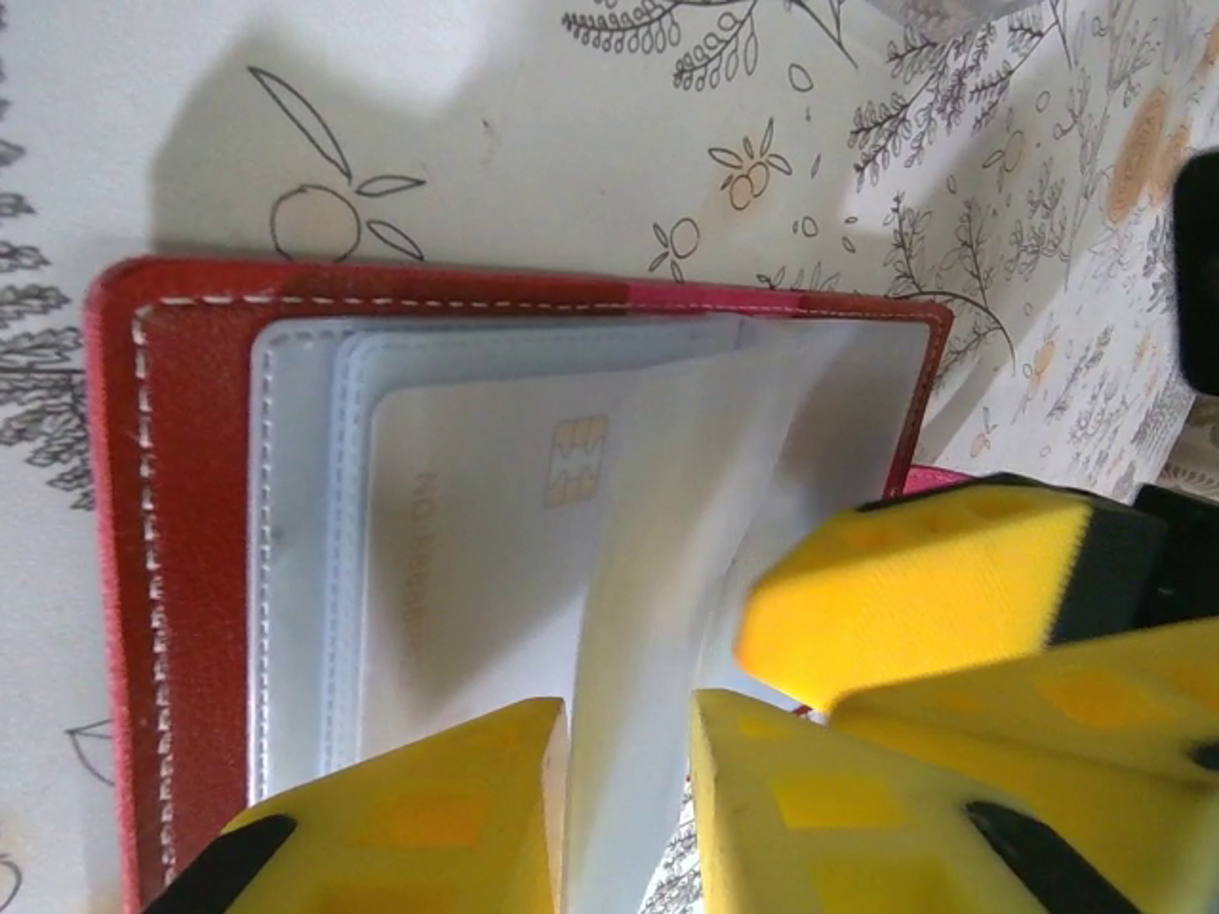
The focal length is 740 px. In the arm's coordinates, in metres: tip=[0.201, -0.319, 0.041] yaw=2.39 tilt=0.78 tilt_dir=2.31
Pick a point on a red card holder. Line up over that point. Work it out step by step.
Red card holder: pixel (176, 324)
Spot straight below the gripper: (534, 653)
Offset right in the picture ≈ -0.031 m
Offset up in the picture ≈ 0.056 m
Picture right, in the arm's axes = (cos(yaw), sin(yaw)) = (cos(2.39), sin(2.39)) = (-0.731, 0.683)
Picture up, in the arm's axes = (-sin(yaw), cos(yaw)) = (-0.683, -0.731)
Move = offset right × picture right + offset up × picture up = -0.031 × (-0.731, 0.683) + 0.056 × (-0.683, -0.731) = (-0.016, -0.062) m
Target = tip + move = (0.201, -0.319) + (-0.016, -0.062) = (0.185, -0.381) m
Distance to move = √((-0.016)² + (-0.062)²) = 0.064 m
Lined up before the move (within 0.02 m)? 0.064 ≥ 0.02, so no
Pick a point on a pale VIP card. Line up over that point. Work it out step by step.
Pale VIP card: pixel (488, 484)
Spot straight below the gripper: (534, 653)
Offset right in the picture ≈ -0.005 m
Offset up in the picture ≈ 0.031 m
Picture right, in the arm's axes = (cos(yaw), sin(yaw)) = (cos(2.39), sin(2.39)) = (-0.731, 0.683)
Picture up, in the arm's axes = (-sin(yaw), cos(yaw)) = (-0.683, -0.731)
Move = offset right × picture right + offset up × picture up = -0.005 × (-0.731, 0.683) + 0.031 × (-0.683, -0.731) = (-0.018, -0.026) m
Target = tip + move = (0.201, -0.319) + (-0.018, -0.026) = (0.183, -0.345) m
Distance to move = √((-0.018)² + (-0.026)²) = 0.032 m
Lined up before the move (within 0.02 m)? 0.032 ≥ 0.02, so no
